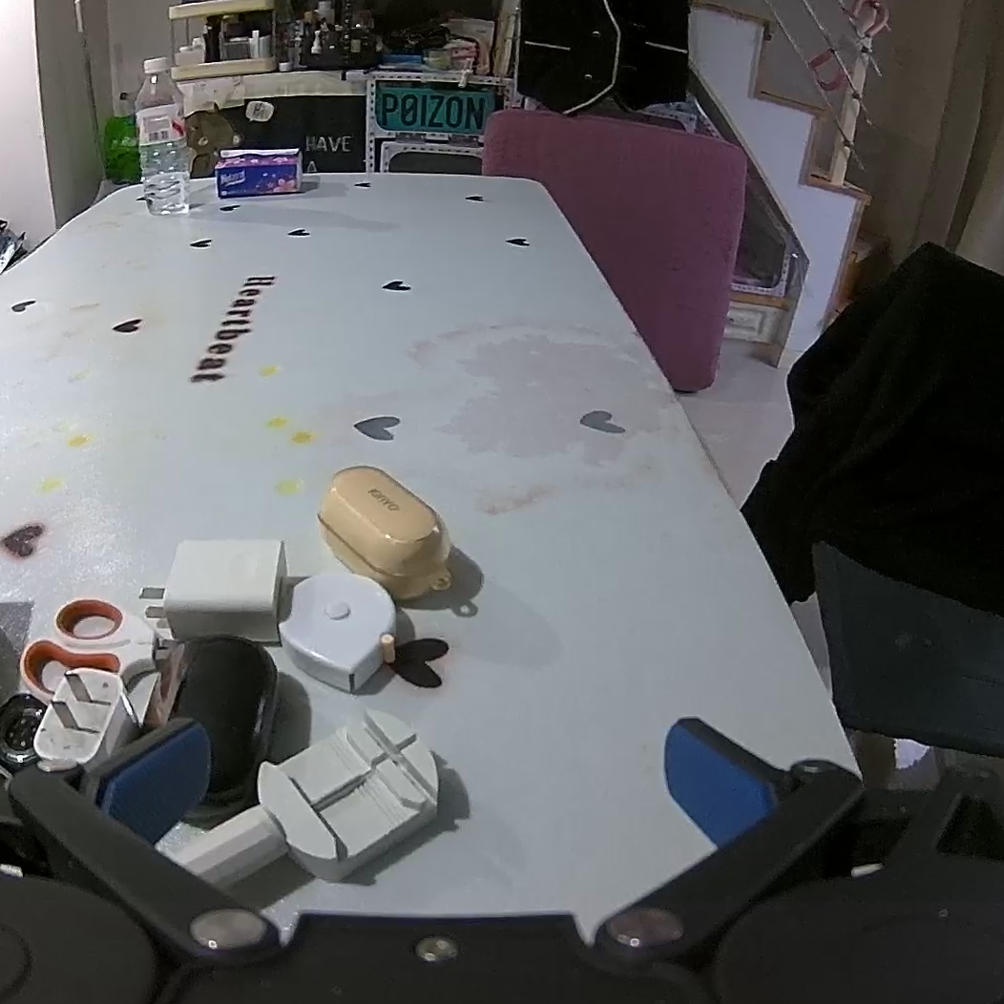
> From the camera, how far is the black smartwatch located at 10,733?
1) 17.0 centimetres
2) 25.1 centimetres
2
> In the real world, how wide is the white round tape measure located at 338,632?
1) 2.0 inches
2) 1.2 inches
1
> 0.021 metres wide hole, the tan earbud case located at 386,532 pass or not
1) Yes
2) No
2
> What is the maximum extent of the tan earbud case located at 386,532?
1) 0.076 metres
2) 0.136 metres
1
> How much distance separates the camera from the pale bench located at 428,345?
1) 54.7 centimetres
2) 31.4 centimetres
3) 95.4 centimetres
1
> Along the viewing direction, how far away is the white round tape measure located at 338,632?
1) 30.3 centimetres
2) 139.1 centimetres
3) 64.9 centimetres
1
